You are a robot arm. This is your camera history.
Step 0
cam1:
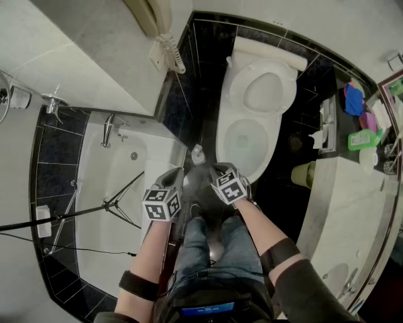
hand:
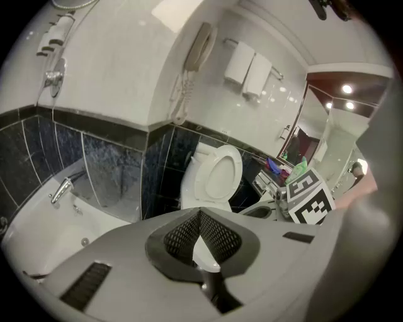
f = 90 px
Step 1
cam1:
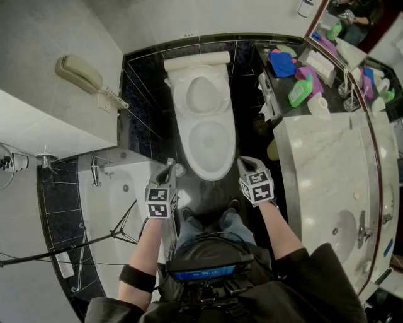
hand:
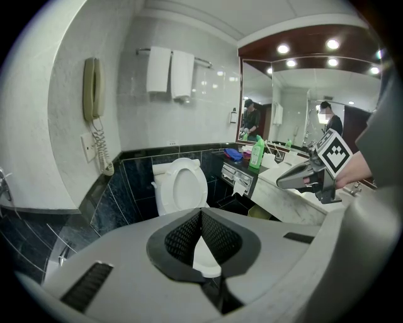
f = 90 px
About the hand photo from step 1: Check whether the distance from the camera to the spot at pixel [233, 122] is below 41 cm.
No.
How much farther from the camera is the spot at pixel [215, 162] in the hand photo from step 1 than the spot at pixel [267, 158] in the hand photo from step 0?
20.9 cm.
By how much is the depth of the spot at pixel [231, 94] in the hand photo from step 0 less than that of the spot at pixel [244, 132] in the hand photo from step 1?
46.5 cm.
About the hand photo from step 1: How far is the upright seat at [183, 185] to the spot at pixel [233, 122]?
80.5 cm.
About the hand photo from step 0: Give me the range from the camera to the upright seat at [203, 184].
63.8 cm.
